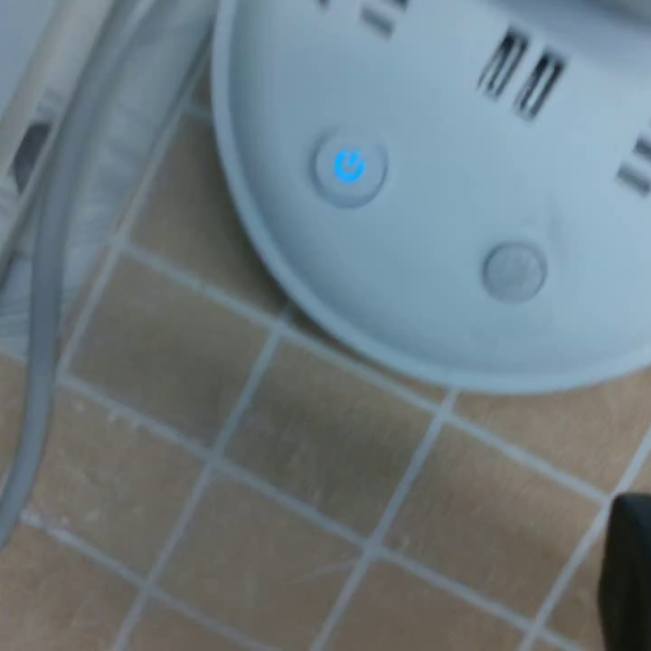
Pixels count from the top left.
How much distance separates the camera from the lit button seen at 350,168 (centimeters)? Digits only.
17.5
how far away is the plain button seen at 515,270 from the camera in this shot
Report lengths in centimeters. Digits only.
17.6
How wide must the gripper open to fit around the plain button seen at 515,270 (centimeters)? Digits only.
1.3
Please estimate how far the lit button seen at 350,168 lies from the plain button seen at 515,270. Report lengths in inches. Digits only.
1.6
